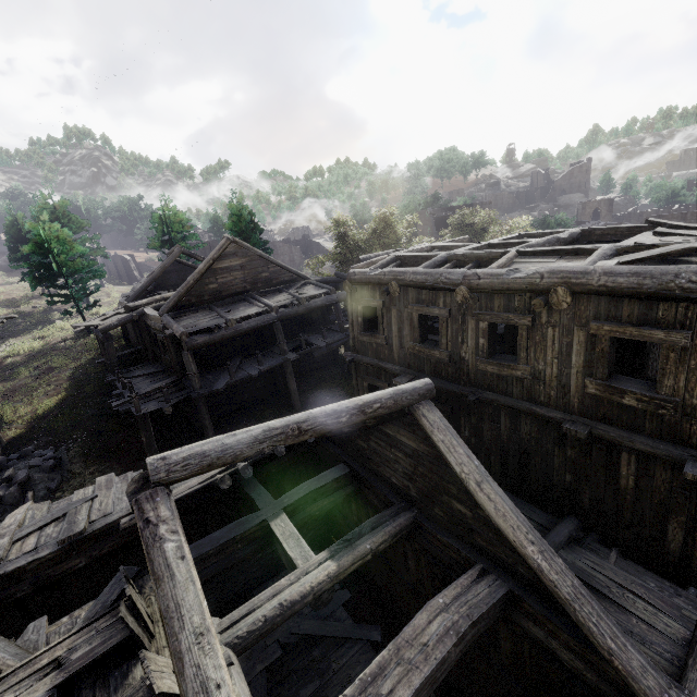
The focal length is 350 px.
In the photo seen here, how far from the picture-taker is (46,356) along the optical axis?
25.8 metres

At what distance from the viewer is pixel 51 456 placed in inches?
637

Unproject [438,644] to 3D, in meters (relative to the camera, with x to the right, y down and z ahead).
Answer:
(1.30, 4.28, 5.04)

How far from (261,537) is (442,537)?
3.94 meters

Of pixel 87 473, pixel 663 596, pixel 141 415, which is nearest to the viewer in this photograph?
pixel 663 596

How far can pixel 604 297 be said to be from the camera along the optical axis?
6.09 m

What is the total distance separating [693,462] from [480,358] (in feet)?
13.0

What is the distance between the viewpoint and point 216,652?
3.69 m

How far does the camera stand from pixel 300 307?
61.4ft

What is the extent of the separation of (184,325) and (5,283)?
191 feet

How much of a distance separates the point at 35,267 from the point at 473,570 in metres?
35.2

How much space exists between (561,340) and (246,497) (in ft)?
27.2

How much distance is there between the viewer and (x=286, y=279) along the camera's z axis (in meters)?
20.6

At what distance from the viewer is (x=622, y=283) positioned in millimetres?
5781

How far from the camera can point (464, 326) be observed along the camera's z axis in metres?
8.52

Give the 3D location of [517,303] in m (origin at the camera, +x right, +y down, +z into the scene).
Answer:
(3.57, -0.95, 7.35)

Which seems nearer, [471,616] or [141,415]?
[471,616]

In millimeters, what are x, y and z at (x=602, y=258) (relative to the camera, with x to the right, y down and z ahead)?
(5236, -1850, 7176)

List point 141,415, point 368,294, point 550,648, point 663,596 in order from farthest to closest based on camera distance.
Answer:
1. point 141,415
2. point 368,294
3. point 663,596
4. point 550,648

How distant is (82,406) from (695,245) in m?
25.9

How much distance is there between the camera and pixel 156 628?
5633mm

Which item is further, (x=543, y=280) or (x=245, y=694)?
(x=543, y=280)

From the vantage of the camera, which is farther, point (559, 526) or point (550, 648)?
point (559, 526)
